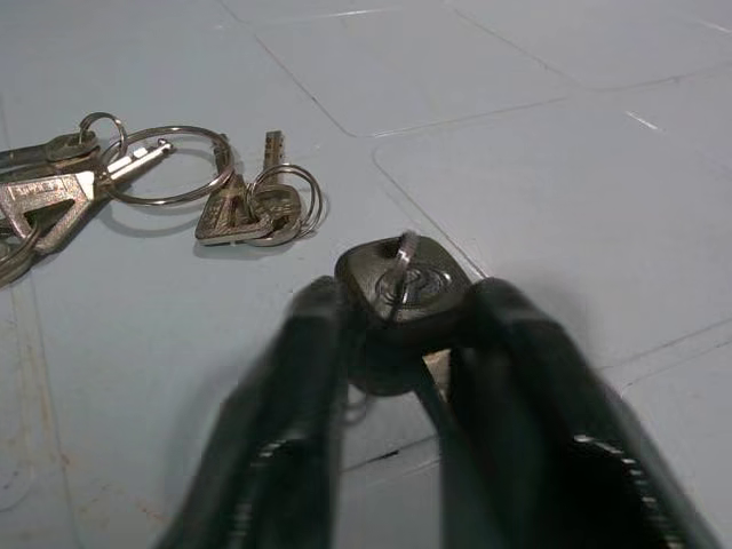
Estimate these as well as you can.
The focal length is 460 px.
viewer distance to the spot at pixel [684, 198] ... 5.8 in
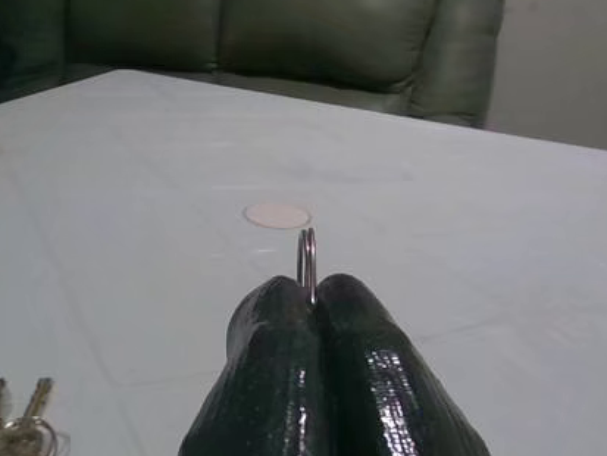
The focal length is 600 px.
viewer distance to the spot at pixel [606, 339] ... 13.0 in
